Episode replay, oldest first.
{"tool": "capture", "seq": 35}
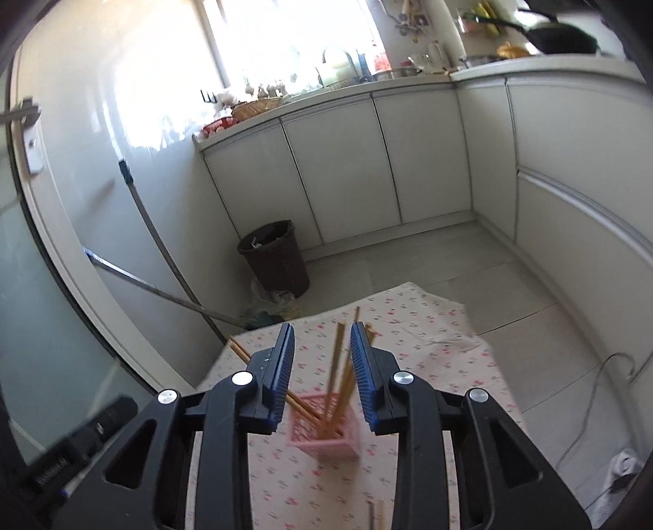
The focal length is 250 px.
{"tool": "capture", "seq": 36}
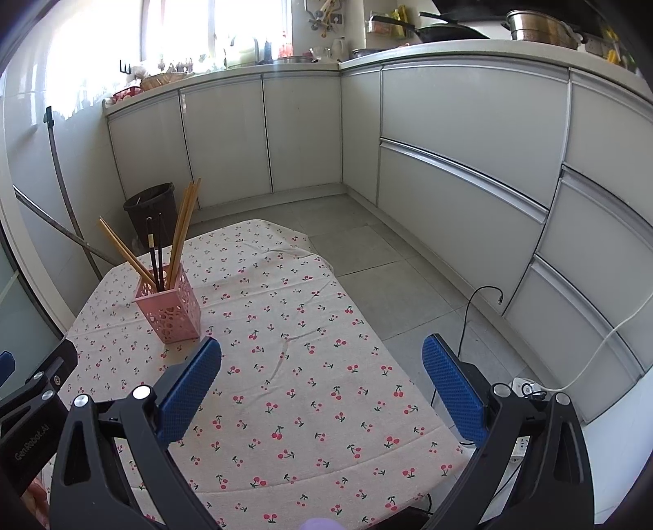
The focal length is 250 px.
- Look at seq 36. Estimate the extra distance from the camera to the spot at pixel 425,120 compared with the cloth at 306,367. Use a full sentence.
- Subtracting the depth of the cloth at 306,367 from that of the spot at pixel 425,120 gives 32.9 cm.
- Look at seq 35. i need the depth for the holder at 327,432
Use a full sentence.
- The z-distance from the camera to the holder at 327,432 is 27.4 cm.
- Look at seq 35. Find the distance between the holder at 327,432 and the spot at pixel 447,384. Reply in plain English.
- Straight-line distance, the holder at 327,432 to the spot at pixel 447,384: 20.4 cm.
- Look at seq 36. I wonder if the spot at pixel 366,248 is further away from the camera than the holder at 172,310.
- Yes.
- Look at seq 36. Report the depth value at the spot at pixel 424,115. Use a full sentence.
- In camera coordinates, the spot at pixel 424,115 has a depth of 63.2 cm.
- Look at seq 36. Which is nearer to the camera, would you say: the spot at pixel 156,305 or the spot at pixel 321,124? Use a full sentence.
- Between the spot at pixel 156,305 and the spot at pixel 321,124, the one closer to the camera is the spot at pixel 156,305.
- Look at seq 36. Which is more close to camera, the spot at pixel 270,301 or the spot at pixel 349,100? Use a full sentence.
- Between the spot at pixel 270,301 and the spot at pixel 349,100, the one closer to the camera is the spot at pixel 270,301.
